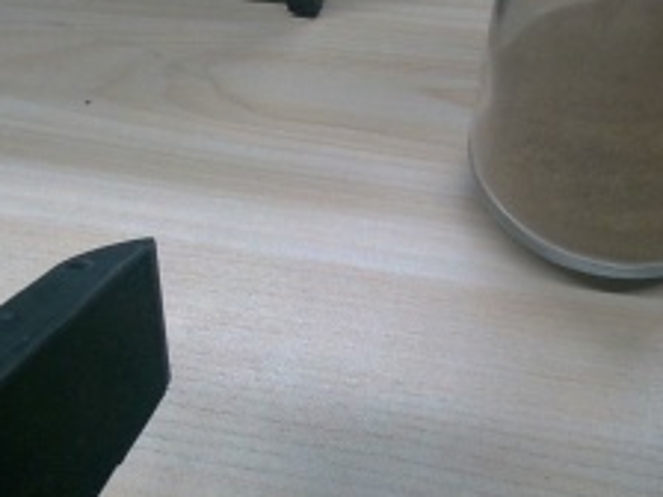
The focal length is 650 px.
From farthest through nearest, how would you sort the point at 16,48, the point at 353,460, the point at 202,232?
1. the point at 16,48
2. the point at 202,232
3. the point at 353,460

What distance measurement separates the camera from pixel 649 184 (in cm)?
8.8

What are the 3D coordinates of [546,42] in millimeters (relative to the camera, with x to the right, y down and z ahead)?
(29, -28, 84)

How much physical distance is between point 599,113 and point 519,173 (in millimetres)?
18

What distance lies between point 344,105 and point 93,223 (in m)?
0.055

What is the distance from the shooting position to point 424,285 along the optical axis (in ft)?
0.353

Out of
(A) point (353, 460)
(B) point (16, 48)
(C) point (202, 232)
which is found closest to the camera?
(A) point (353, 460)

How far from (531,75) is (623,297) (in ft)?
0.132

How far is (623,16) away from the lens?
0.075m

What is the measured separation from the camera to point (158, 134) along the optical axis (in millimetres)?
139

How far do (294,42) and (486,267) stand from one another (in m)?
0.080

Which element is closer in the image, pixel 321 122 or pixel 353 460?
pixel 353 460

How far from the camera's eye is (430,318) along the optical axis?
10.4cm

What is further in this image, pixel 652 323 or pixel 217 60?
pixel 217 60

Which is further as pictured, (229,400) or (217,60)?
(217,60)

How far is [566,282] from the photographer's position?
0.104 metres

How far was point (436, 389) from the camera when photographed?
0.096 m

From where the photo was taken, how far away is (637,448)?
3.39 inches

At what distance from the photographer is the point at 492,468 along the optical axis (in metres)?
0.087

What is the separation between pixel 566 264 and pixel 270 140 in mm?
65

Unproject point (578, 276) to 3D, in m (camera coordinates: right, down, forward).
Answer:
(0.042, 0.005, 0.105)

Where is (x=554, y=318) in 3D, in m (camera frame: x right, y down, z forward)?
(0.036, 0.011, 0.100)

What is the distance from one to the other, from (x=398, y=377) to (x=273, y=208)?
1.65 inches
